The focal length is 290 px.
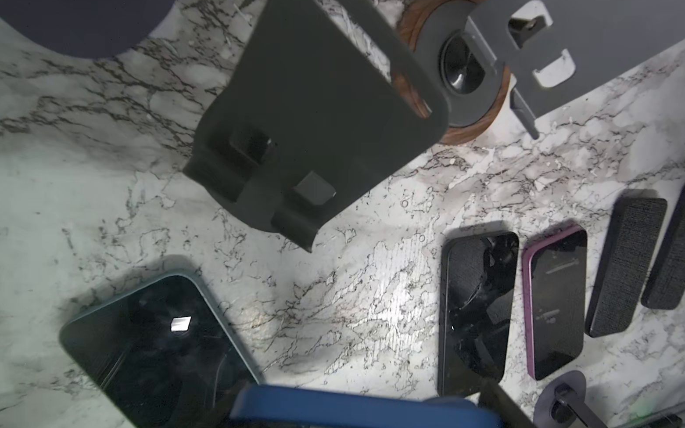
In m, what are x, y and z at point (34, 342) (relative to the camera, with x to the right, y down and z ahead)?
(-0.162, 0.064, 0.164)

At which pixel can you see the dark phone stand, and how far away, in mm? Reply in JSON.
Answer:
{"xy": [316, 109], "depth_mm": 91}

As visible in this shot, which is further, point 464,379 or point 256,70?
point 464,379

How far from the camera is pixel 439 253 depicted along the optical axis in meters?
0.227

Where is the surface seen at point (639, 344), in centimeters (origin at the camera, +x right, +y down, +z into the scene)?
(37.7, 15.4, 34.4)

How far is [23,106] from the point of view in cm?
14.4

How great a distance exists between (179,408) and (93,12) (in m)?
0.203

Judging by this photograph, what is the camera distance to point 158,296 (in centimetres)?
16.7

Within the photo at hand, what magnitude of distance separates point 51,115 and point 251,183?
0.352ft

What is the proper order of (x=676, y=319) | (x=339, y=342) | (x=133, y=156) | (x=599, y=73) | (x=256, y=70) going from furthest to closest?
(x=676, y=319)
(x=339, y=342)
(x=133, y=156)
(x=599, y=73)
(x=256, y=70)

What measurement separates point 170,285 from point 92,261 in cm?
3.9

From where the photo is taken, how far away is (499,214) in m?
0.238

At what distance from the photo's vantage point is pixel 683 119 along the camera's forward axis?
0.282 metres

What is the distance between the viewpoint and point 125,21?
147 millimetres

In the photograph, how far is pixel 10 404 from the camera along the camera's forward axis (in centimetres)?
16.6

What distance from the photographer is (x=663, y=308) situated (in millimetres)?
331

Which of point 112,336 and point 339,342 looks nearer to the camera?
point 112,336

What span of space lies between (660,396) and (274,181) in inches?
24.13
